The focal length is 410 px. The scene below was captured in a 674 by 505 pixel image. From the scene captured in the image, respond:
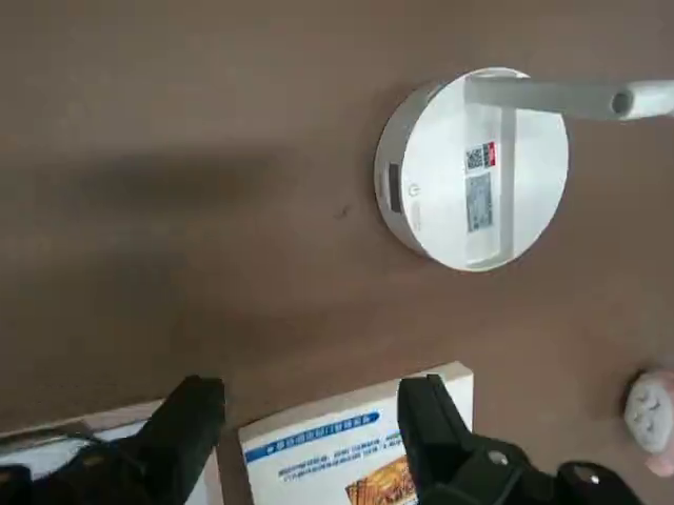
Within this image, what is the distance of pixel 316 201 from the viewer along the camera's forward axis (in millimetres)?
243

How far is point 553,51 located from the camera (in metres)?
0.27

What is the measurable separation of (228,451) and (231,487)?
0.097 ft

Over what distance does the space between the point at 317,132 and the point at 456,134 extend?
0.08 m

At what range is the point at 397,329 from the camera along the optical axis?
286 mm

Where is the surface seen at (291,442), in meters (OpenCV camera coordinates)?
(-0.032, 0.121, 0.263)

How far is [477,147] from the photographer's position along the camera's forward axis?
240mm

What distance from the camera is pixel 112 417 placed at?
0.23 m

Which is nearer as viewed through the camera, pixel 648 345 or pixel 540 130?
pixel 540 130

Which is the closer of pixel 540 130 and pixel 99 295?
pixel 99 295

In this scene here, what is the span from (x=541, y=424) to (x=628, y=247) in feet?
0.57

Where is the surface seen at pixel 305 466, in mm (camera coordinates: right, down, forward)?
(-23, 142, 273)

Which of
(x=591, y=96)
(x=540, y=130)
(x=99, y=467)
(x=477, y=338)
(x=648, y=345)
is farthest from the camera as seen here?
(x=648, y=345)

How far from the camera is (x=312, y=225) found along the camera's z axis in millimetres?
246

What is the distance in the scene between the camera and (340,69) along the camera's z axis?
0.745ft

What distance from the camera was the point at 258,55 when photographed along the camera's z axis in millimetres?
211

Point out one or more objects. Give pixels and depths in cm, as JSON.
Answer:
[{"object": "switch", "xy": [415, 190], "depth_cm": 22.1}]

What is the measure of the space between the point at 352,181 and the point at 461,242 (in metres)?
0.07
